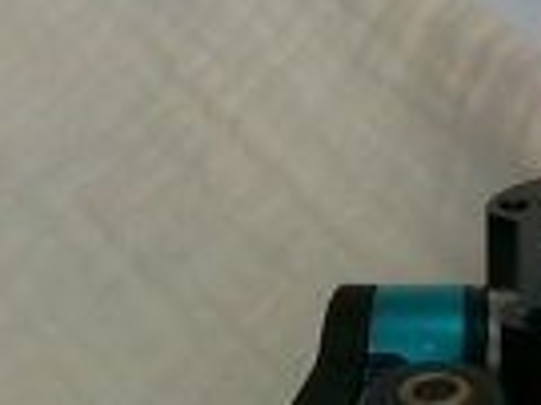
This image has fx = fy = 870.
The cloth seen at (2, 142) sits 16.6 cm from the camera.
The spot at (278, 114) sits 13.7 cm from the camera.
The spot at (210, 386) sits 13.1 cm from the camera.
The spot at (490, 318) sits 8.1 cm from the camera.
